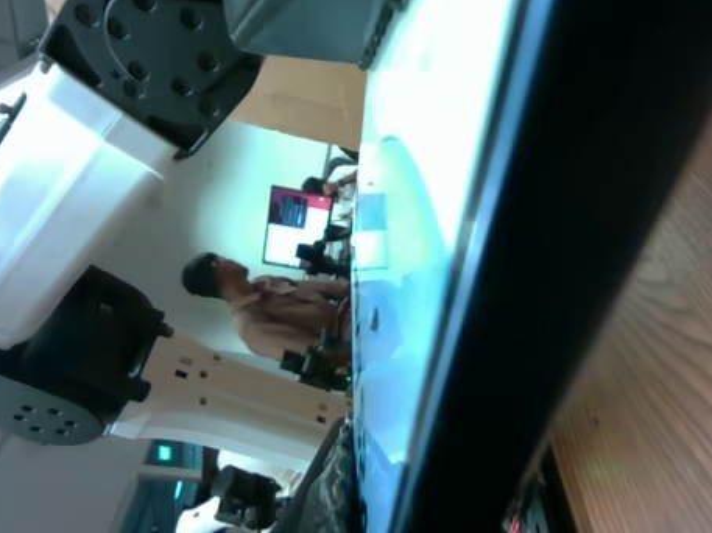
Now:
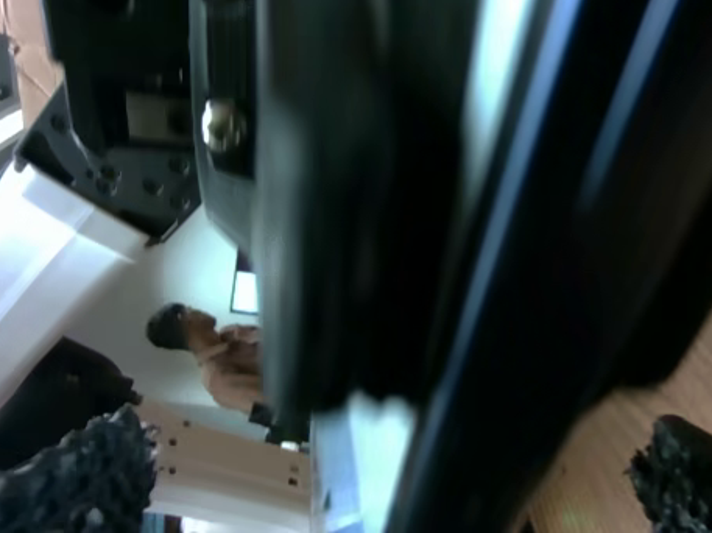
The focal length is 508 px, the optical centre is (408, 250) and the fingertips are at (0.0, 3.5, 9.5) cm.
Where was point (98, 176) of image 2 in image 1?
[126, 78]
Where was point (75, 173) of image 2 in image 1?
[102, 74]
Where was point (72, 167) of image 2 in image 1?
[99, 67]
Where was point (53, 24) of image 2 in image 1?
out of view
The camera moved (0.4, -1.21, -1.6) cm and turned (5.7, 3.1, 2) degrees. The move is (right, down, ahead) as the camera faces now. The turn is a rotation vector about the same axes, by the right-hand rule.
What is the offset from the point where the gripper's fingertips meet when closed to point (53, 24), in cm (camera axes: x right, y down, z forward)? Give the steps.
Same point in image 1: out of view, so can't triangulate
Estimated depth ≈ 8.7 cm
Right of the camera ≈ -6.2 cm
Down from the camera ≈ -4.0 cm
From the fingertips = (right, down, depth) - fingertips = (-6.2, -4.0, 8.7) - (0.0, 3.5, 9.5) = (-6.2, -7.5, -0.8) cm
If I closed now, would that point be between the fingertips? no
